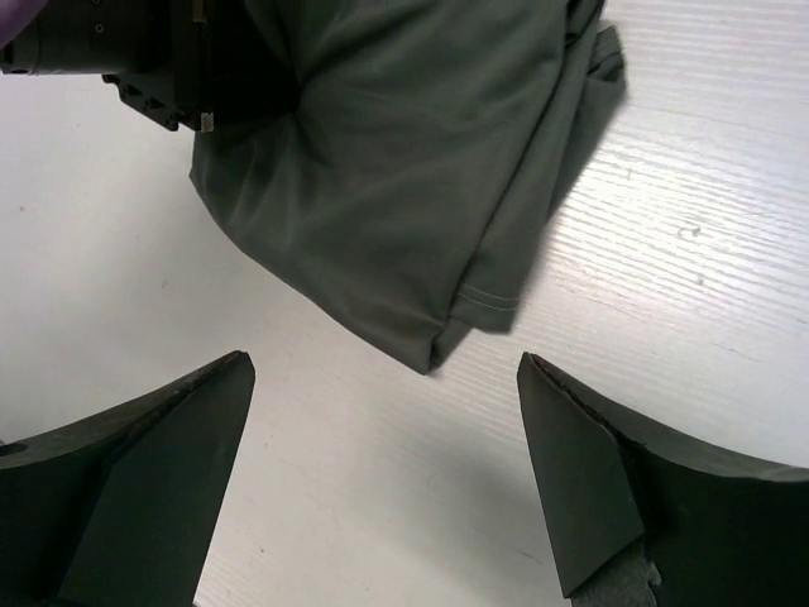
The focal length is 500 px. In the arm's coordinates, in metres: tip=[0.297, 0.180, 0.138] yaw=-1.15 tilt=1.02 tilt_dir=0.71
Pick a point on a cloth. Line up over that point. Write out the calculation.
Cloth: at (397, 199)
Going straight down, the gripper lands at: (490, 357)
Offset right in the image ≈ -0.046 m
Offset up in the image ≈ 0.085 m
Image right, in the arm's axes = (cos(yaw), sin(yaw)) = (cos(-1.15), sin(-1.15)) = (0.408, -0.913)
Image up, in the arm's axes = (-sin(yaw), cos(yaw)) = (0.913, 0.408)
Move = offset right × image right + offset up × image up = -0.046 × (0.408, -0.913) + 0.085 × (0.913, 0.408) = (0.059, 0.077) m
Goal = tip + move = (0.297, 0.180) + (0.059, 0.077) = (0.356, 0.257) m
Distance to move = √(0.059² + 0.077²) = 0.097 m
Lined up to begin with (within 0.02 m)? 0.097 ≥ 0.02, so no
